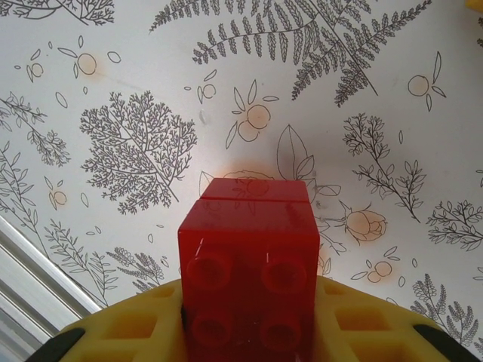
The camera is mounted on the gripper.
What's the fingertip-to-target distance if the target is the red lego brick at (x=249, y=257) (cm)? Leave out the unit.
3
